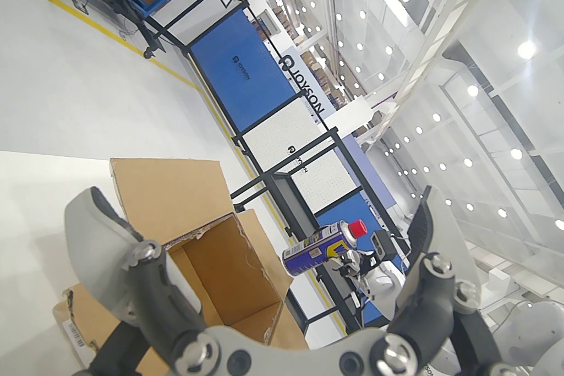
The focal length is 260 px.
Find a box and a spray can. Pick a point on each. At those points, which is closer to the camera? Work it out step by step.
Box: pixel (178, 202), depth ≈ 39.6 cm
Spray can: pixel (335, 239), depth ≈ 54.1 cm
Depths: 39.6 < 54.1
Answer: box
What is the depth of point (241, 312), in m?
0.589
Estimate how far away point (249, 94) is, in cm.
338.9
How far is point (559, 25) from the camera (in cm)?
339.4
